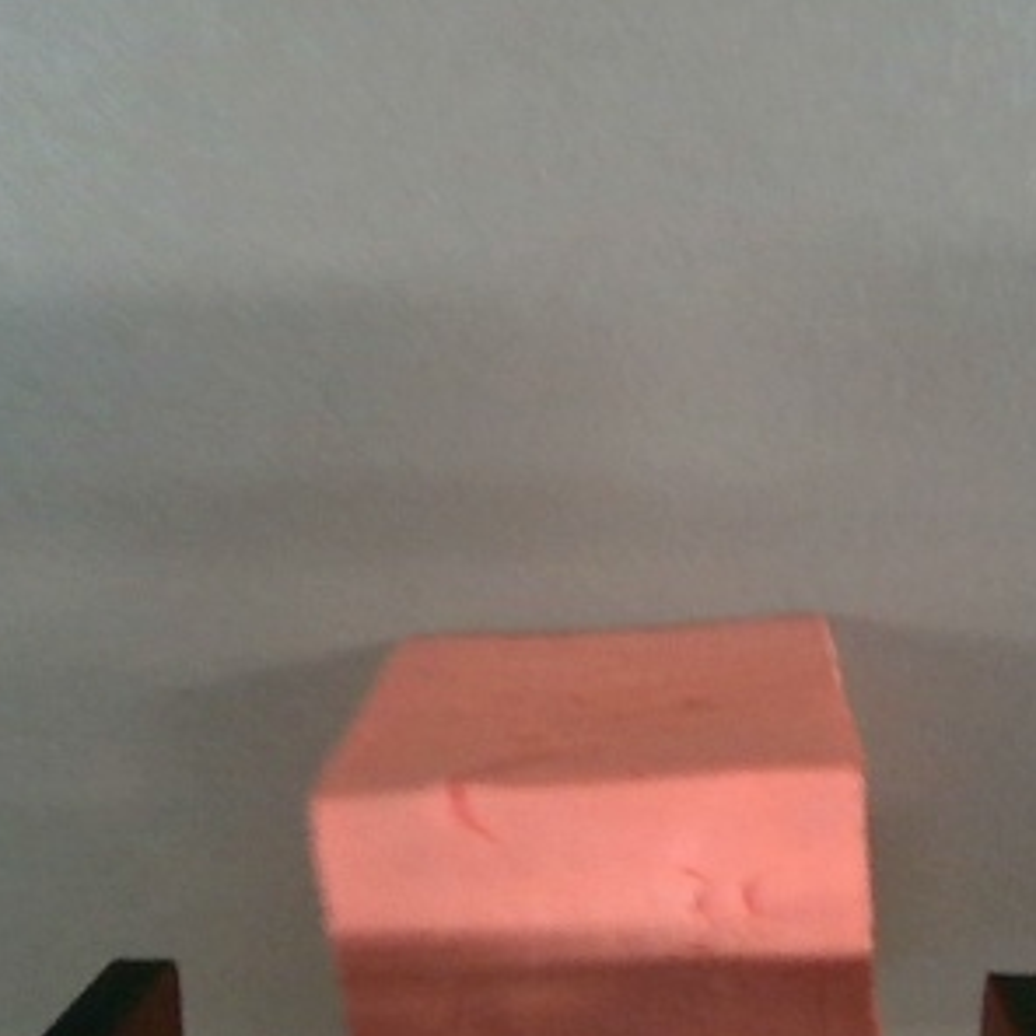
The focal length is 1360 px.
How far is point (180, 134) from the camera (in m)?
0.18
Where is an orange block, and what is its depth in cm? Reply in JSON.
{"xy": [593, 838], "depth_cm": 14.3}
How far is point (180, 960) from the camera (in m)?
0.21
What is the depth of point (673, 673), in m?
0.18
